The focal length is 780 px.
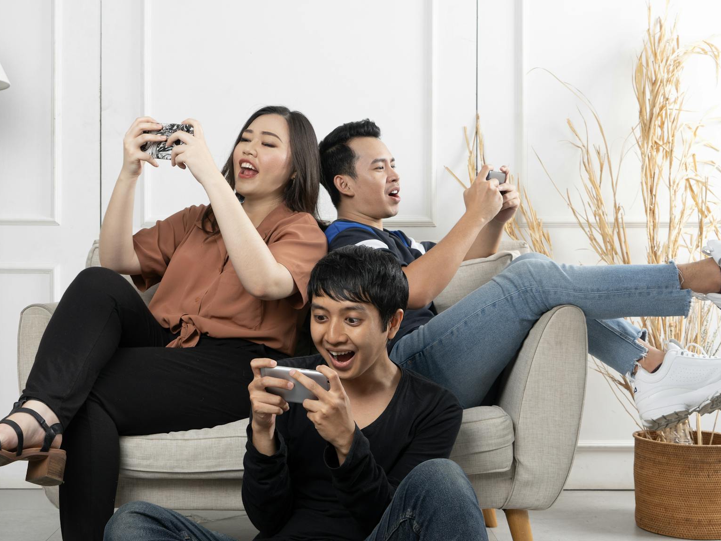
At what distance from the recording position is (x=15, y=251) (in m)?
2.59

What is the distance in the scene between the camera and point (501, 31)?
8.71 ft

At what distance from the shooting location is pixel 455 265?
1.77 metres

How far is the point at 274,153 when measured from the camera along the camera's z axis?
6.12 ft

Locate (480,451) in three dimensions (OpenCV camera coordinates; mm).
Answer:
(248, 374, 1622)

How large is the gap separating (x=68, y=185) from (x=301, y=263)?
1271 millimetres

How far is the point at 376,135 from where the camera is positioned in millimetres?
2171

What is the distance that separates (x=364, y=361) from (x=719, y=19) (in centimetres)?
205

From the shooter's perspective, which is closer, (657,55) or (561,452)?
(561,452)

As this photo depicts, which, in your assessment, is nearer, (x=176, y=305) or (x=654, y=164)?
(x=176, y=305)

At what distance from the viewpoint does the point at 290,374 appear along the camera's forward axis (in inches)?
45.7

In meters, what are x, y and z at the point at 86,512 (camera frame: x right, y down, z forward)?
(-0.52, 0.46, 1.46)

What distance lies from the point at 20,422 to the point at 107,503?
9.5 inches

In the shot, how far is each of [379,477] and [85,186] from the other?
1790 millimetres

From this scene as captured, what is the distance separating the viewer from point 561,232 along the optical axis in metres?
2.67

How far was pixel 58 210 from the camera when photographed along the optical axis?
2587mm

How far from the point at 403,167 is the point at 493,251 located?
1.96 ft

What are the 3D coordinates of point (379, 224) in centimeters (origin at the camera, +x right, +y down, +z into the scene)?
(5, -13, 216)

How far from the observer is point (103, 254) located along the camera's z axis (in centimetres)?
185

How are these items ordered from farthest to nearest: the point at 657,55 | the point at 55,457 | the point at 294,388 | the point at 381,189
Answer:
the point at 657,55 → the point at 381,189 → the point at 55,457 → the point at 294,388

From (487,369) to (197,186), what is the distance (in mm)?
1332

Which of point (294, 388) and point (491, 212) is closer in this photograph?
point (294, 388)

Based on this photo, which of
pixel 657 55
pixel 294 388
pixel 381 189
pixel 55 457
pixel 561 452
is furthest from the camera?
pixel 657 55
